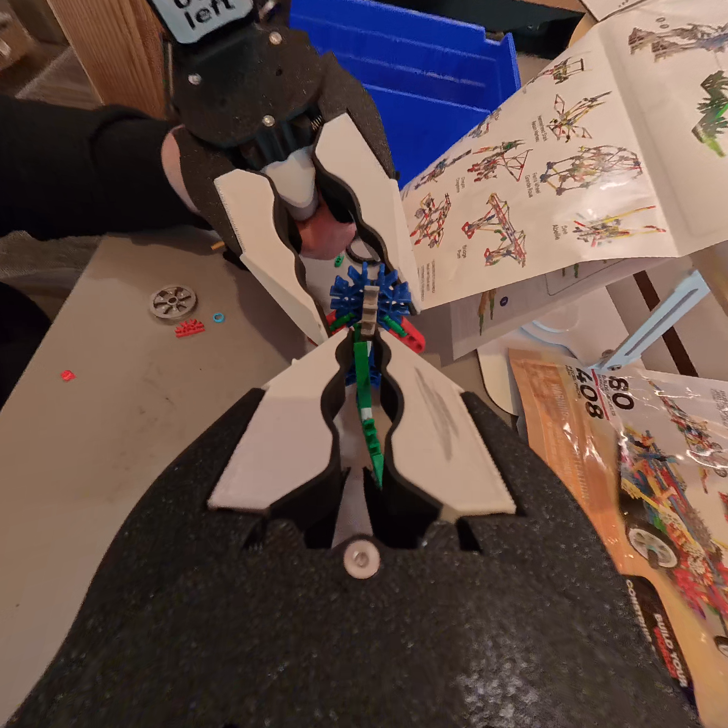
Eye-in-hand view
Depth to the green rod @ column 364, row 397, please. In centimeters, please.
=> 14.5 cm
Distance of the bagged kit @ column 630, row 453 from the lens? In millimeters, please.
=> 254 mm
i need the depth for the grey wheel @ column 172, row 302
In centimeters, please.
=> 27.7 cm
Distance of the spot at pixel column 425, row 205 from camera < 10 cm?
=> no
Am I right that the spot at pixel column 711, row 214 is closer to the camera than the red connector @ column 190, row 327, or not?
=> yes
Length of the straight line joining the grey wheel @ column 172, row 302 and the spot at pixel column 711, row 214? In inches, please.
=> 13.9 in
